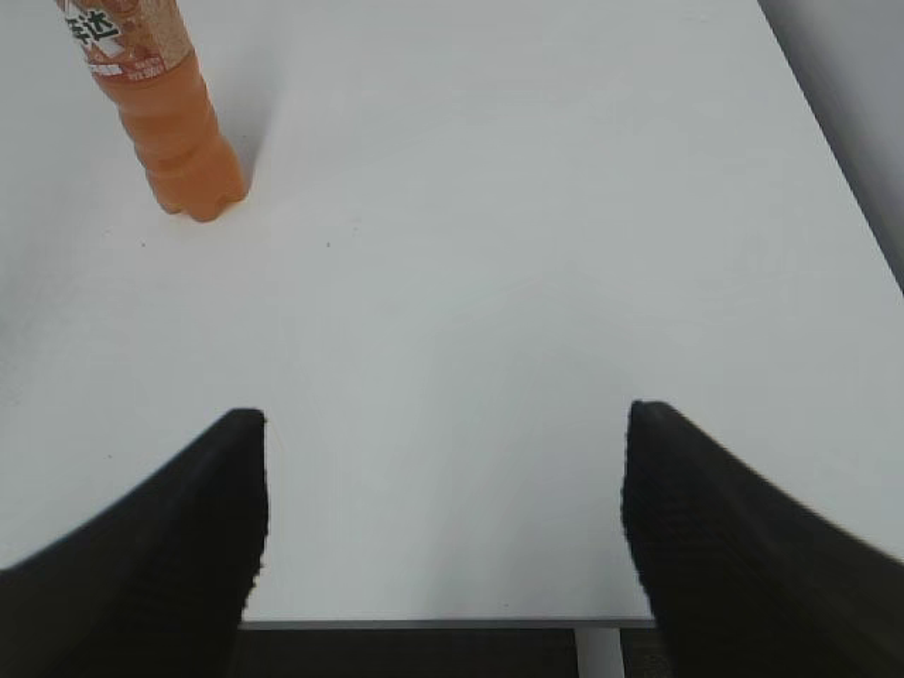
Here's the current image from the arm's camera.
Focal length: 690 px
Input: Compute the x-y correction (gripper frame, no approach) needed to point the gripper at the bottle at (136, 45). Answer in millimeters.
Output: left by 166 millimeters, up by 48 millimeters
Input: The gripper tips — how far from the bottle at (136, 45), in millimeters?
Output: 361 millimeters
